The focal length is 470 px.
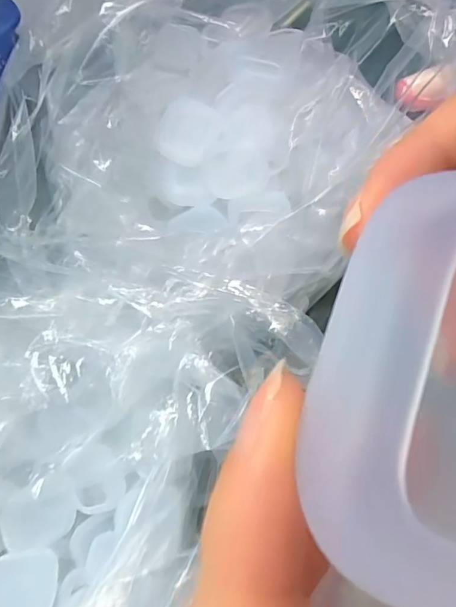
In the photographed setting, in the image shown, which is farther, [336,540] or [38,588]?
[38,588]

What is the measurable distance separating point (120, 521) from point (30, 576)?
85 millimetres

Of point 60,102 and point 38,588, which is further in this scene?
point 38,588

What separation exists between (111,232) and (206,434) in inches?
7.24

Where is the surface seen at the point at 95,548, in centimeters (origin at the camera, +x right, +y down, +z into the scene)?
(-9.9, 18.5, 41.4)

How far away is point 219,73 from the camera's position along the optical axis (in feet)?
1.337

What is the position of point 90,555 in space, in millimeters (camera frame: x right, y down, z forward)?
(-103, 189, 413)

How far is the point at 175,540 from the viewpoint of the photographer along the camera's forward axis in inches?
14.45

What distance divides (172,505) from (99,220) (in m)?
0.221

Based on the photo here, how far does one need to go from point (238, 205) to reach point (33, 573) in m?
0.319

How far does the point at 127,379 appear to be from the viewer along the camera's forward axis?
0.349 metres

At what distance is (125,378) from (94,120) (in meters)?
0.191

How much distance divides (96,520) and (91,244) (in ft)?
0.733

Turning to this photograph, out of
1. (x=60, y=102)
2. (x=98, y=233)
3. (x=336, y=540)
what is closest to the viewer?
(x=336, y=540)

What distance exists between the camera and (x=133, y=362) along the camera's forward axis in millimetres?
341

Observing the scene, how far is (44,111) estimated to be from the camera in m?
0.340

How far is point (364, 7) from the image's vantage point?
0.326 metres

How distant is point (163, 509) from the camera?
0.378m

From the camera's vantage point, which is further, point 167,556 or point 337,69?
point 337,69

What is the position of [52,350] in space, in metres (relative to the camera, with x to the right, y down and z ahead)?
(-0.117, 0.028, 0.342)

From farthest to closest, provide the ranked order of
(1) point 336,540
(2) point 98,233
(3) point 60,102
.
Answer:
(2) point 98,233 → (3) point 60,102 → (1) point 336,540

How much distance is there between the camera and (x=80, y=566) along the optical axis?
416mm

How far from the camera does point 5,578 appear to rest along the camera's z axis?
404mm
